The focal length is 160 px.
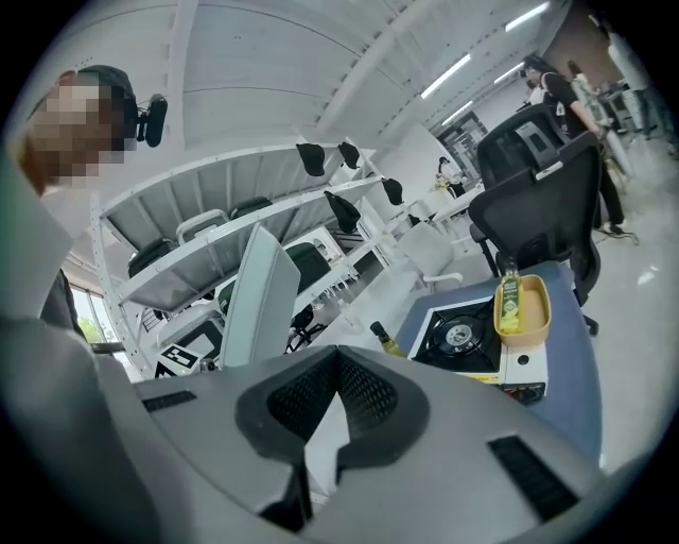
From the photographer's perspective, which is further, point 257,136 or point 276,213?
point 257,136

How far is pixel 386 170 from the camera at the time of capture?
4214mm

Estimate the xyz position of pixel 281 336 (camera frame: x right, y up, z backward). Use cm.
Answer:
(-9.9, -11.4, -24.7)

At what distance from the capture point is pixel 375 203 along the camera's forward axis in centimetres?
445.9

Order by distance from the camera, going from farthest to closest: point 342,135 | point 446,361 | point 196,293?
point 342,135 → point 196,293 → point 446,361

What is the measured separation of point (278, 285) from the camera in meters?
0.219

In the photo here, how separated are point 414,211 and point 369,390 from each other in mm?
5033

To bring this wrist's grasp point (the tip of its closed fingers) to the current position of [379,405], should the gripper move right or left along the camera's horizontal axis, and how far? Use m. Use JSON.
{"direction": "right", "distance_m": 0.026}

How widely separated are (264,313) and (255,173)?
1145 mm

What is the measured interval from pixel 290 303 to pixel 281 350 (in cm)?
8.4

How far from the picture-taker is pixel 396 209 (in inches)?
165.90

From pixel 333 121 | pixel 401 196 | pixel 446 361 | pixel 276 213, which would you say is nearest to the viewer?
pixel 446 361

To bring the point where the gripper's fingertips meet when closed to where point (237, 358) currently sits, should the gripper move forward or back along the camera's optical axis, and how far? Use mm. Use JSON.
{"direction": "forward", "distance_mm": 39}

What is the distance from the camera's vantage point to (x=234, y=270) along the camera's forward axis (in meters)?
1.016

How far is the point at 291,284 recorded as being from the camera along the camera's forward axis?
275 millimetres

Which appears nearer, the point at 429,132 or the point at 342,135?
the point at 342,135

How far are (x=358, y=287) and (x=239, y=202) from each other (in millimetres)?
3070

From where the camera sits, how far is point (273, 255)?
0.634 feet

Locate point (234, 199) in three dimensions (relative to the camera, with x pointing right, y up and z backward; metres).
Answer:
(-0.782, 0.511, -1.007)

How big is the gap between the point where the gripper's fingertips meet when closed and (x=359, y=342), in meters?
0.762

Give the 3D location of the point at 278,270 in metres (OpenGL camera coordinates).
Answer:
(-0.085, -0.003, -0.212)

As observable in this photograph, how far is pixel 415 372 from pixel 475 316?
416 mm

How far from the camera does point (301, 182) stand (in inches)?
56.58

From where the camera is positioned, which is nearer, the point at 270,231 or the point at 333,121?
the point at 270,231

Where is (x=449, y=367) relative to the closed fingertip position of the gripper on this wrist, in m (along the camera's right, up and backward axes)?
(0.251, -0.169, -0.179)

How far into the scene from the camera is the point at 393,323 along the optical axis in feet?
2.844

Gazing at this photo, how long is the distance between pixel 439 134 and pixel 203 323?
20.719 ft
